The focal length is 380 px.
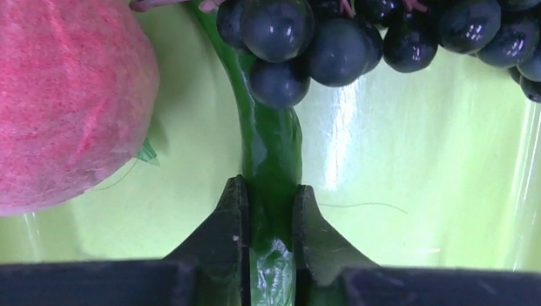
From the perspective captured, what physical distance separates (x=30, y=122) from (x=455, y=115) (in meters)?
0.158

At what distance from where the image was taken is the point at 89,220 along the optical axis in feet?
0.516

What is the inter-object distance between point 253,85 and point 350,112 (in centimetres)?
6.6

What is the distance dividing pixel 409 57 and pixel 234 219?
0.072m

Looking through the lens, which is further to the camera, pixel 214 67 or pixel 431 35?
pixel 214 67

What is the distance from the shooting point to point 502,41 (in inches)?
4.48

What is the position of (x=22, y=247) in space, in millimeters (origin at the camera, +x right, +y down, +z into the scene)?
(-100, 38, 152)

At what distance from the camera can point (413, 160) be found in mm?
170

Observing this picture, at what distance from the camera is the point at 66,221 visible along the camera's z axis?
156mm

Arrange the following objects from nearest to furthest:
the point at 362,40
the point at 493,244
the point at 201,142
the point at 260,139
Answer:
1. the point at 362,40
2. the point at 260,139
3. the point at 201,142
4. the point at 493,244

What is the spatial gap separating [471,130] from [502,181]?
0.036m

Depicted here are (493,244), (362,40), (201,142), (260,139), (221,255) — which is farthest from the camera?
(493,244)

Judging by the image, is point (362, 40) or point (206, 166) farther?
point (206, 166)

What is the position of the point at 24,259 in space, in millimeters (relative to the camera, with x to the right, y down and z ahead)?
(-100, 43, 154)

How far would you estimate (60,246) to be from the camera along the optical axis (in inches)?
6.27

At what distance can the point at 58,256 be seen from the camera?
0.160 metres

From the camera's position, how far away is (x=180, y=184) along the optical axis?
0.516 feet

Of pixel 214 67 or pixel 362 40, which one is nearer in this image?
pixel 362 40

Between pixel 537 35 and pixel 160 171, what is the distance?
0.141 meters

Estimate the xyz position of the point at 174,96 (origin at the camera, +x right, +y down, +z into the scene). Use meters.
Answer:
(-0.036, -0.022, 0.143)

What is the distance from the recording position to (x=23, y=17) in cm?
7.6

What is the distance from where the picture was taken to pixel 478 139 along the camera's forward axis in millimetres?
171
